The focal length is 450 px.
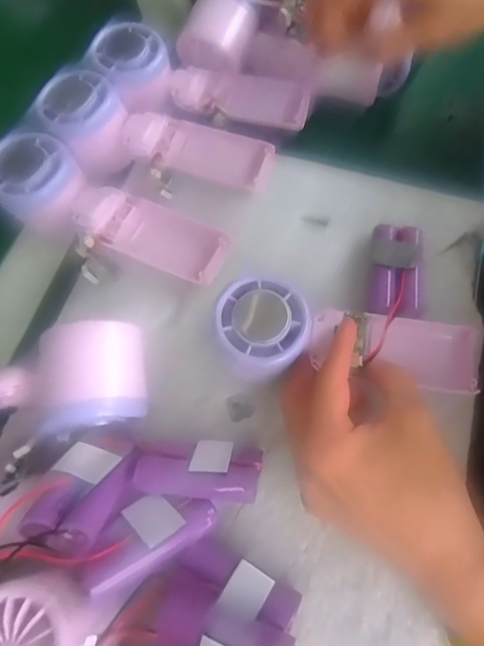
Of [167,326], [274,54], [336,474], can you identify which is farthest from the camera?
[274,54]

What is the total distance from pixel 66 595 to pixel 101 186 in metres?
0.243

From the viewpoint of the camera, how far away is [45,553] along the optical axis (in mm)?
234

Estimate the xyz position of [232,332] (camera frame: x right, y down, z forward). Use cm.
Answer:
(-0.2, 0.3, 25.0)

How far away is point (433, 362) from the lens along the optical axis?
0.268 meters

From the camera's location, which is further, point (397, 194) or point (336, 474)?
point (397, 194)

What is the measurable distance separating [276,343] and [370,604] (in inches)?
5.98

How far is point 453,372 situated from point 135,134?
10.87 inches

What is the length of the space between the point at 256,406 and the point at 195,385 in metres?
0.042

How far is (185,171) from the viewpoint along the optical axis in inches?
13.17

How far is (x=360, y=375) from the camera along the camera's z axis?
260 millimetres

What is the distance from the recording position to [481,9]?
0.225 m

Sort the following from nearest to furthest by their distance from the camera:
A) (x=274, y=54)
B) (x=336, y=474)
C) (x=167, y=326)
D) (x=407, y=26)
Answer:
(x=336, y=474) < (x=407, y=26) < (x=167, y=326) < (x=274, y=54)

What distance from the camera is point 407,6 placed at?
230 mm

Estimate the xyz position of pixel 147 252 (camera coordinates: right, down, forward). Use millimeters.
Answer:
(-61, -52, 324)

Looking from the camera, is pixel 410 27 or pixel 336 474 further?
pixel 410 27

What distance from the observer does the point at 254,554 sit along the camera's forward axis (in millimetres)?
264

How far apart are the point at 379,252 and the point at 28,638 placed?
0.880ft

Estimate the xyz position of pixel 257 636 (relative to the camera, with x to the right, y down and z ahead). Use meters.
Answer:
(0.011, 0.147, 0.223)

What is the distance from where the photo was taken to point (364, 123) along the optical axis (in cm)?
37.9

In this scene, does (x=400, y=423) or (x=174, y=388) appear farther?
(x=174, y=388)

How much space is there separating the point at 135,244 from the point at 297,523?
0.210 metres

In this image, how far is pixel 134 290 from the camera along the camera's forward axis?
0.320 metres
